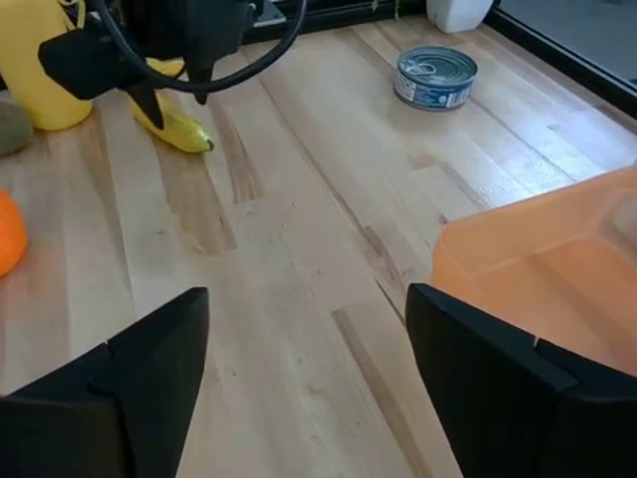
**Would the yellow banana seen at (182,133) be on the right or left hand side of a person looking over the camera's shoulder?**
Left.

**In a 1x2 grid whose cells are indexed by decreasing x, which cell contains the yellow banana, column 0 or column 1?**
Column 1.

